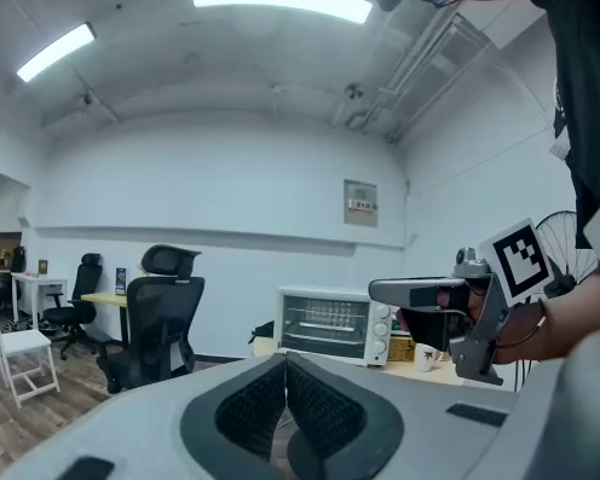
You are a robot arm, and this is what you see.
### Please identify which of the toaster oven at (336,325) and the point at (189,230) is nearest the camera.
the toaster oven at (336,325)

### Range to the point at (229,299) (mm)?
1766 mm

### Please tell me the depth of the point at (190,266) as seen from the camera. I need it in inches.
34.6 in

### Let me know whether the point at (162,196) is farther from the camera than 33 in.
yes

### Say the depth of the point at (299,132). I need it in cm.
213.6 cm

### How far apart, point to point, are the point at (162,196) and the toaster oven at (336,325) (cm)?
210.7 cm

